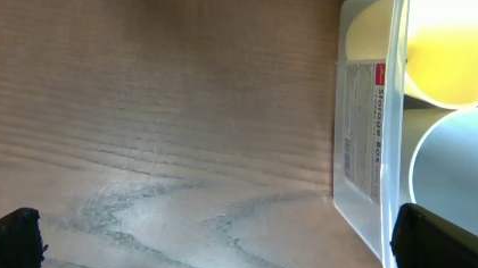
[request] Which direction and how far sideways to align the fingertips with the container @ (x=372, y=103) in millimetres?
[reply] right: 91 mm
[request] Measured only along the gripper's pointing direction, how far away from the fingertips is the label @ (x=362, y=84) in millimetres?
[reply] 135 mm
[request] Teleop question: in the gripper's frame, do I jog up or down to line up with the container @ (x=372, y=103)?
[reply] down
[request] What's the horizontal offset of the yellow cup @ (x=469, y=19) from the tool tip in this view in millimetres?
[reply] right: 154 mm
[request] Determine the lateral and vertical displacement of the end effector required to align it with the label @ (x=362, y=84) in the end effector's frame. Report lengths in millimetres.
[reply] right: 94 mm; down: 21 mm
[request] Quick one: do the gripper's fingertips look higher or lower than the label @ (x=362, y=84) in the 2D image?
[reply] lower
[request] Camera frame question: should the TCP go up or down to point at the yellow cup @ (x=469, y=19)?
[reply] up
